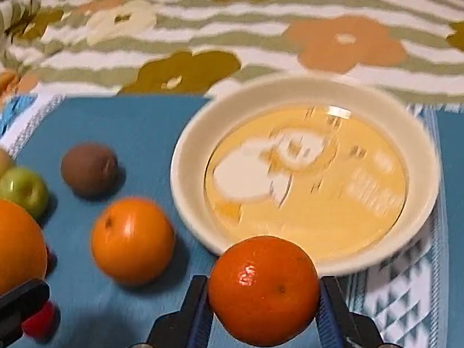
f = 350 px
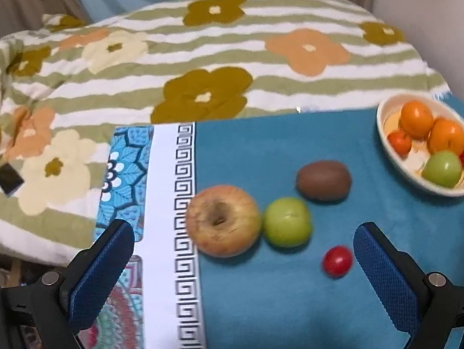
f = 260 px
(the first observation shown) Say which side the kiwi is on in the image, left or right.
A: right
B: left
B
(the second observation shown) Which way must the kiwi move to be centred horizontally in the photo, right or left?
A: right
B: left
B
